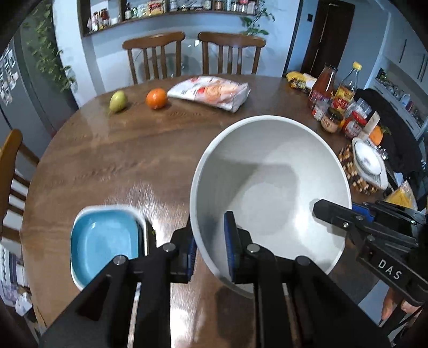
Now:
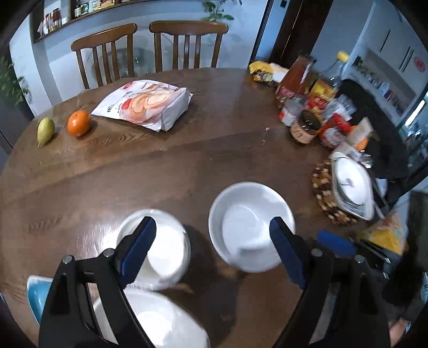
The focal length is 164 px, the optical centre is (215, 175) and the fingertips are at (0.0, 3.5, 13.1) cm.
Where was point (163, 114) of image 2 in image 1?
[234, 98]
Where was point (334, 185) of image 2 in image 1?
[355, 160]
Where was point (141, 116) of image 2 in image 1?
[216, 98]
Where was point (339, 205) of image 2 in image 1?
[359, 173]
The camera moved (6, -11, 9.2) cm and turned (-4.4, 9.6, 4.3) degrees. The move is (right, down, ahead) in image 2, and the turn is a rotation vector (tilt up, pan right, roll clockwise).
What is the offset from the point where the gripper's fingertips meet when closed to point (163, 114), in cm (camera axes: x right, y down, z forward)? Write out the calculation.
Same point in image 1: (234, 98)
Lens distortion: too large to triangulate
Depth by eye ≈ 26.5 cm
Right of the camera ≈ -9.1 cm
Down from the camera ≈ -10.6 cm
From the fingertips = (right, down, depth) − fingertips = (-9.1, -10.6, 26.5) − (0.0, 3.5, 13.1) = (-9.1, -14.1, 13.4) cm
Between the fingers? no
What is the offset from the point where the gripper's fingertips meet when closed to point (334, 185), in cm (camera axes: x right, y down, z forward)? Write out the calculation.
Same point in image 1: (355, 160)
Lens distortion: too large to triangulate
Depth by eye ≈ 25.2 cm
Right of the camera ≈ 22.8 cm
Down from the camera ≈ 1.9 cm
From the fingertips = (right, down, depth) − fingertips = (22.8, 1.9, 25.2) − (0.0, 3.5, 13.1) = (22.8, -1.6, 12.1) cm
Between the fingers? no
